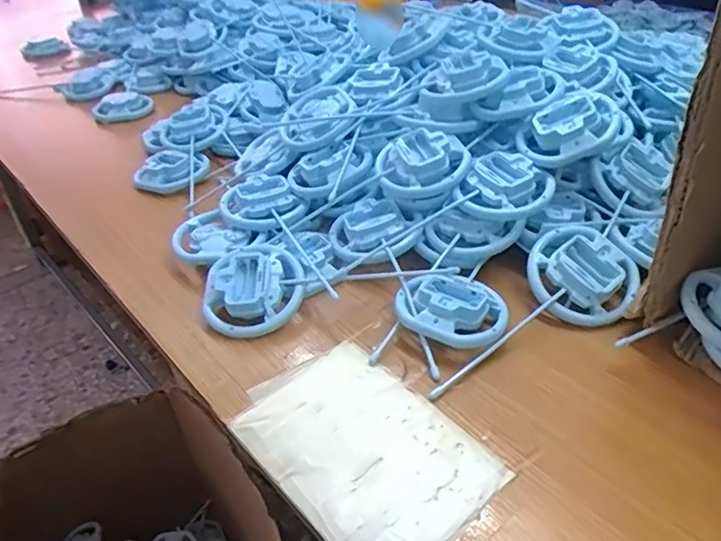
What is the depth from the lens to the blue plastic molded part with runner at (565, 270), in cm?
51.9
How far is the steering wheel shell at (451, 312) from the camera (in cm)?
52.9
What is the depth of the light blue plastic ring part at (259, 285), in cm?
56.3
